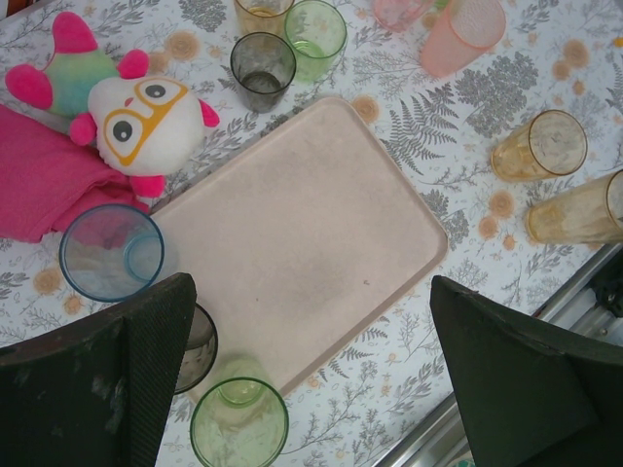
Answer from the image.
To blur out the plush toy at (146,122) for privacy, which half of the image should I blur, right or left?
left
Is the strip of image to the left of the plush toy narrower than the strip to its right?
yes
